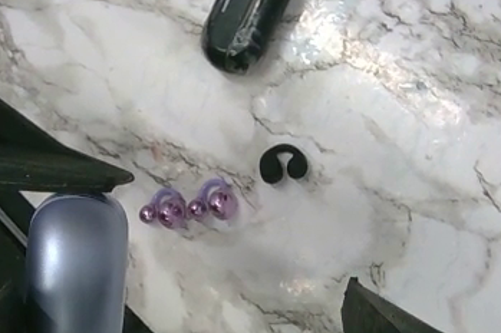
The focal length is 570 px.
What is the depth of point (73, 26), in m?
0.387
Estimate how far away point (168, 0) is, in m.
0.355
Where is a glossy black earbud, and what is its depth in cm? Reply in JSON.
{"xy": [269, 164], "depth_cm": 31.9}
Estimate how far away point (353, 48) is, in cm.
30.8
